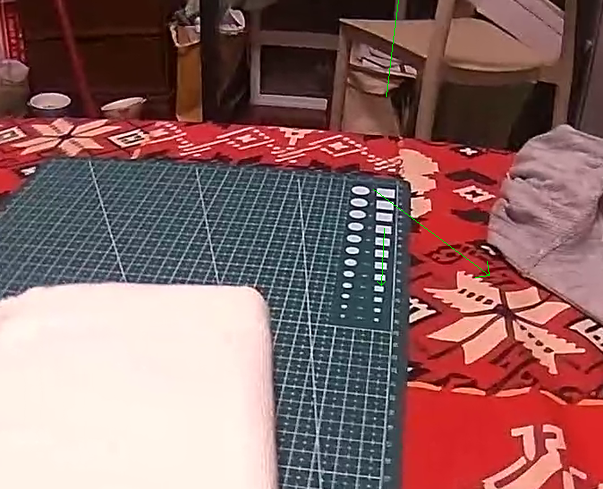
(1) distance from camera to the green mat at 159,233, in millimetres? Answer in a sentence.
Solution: It's roughly 440mm from the lens.
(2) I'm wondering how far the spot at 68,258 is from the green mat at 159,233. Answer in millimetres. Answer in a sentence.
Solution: That's roughly 64mm.
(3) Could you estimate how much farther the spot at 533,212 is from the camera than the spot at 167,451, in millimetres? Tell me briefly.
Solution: 188mm.
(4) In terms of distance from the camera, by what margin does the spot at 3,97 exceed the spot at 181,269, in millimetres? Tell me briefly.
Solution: Something like 1460mm.
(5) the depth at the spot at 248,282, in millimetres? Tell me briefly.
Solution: About 394mm from the camera.
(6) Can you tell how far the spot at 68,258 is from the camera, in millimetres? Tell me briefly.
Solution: 412mm or so.
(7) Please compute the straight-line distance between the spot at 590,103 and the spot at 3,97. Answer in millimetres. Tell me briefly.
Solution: Estimated: 1647mm.
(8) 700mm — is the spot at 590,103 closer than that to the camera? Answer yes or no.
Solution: No
